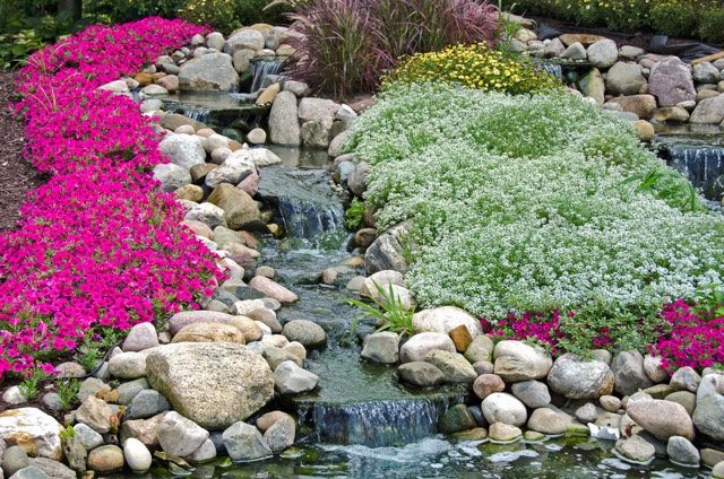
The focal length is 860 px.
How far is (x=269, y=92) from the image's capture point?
12195mm

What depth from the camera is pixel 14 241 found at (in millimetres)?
7551

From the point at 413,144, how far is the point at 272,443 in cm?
490

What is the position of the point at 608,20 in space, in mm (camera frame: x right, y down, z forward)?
(4406, -3920, 15430)

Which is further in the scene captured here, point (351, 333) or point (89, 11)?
point (89, 11)

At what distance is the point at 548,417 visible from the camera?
6.11 m

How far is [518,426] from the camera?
6145mm

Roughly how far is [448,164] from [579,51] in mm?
6417

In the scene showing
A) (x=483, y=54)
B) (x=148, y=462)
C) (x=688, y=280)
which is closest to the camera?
(x=148, y=462)

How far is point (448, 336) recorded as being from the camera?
675cm

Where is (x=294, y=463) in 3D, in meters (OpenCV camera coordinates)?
(-0.44, 1.47, 5.65)

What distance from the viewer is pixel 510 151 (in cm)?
955

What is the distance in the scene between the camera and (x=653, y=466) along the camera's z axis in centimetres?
570

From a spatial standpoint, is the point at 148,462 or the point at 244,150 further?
the point at 244,150

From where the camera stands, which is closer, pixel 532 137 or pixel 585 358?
pixel 585 358

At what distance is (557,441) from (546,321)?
1061 millimetres

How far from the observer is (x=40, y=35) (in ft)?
48.3

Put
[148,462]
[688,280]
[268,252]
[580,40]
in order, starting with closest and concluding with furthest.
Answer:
[148,462], [688,280], [268,252], [580,40]

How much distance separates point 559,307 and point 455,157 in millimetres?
2789

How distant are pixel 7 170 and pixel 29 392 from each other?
15.9ft

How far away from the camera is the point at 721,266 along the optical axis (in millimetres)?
6930

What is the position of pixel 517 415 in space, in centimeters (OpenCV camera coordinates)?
(111, 125, 612)

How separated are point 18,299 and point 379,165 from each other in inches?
164
